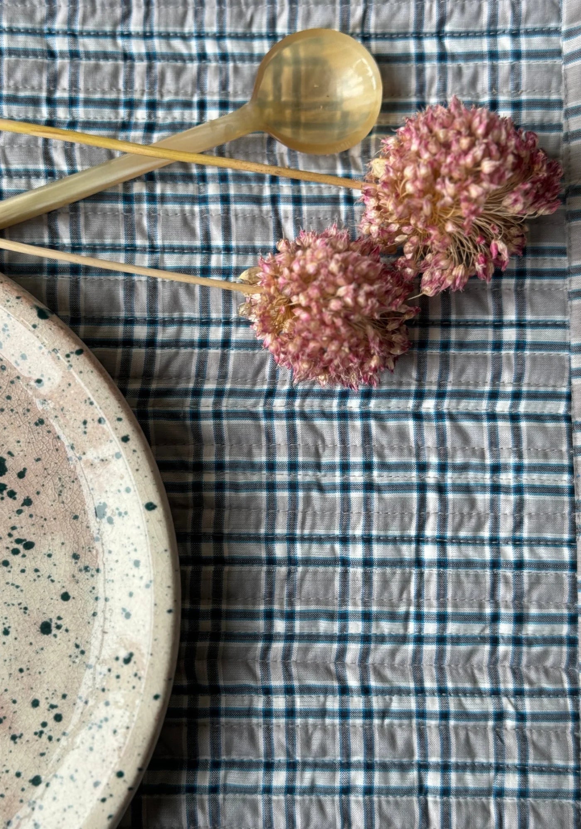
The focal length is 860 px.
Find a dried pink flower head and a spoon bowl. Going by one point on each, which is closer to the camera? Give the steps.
Dried pink flower head: pixel (456, 194), depth ~ 24.4 cm
Spoon bowl: pixel (318, 92), depth ~ 28.5 cm
Comparison: 24.4 < 28.5
Closer to the camera: dried pink flower head
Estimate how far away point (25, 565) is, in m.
0.281
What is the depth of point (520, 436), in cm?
28.9
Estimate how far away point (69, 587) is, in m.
0.280
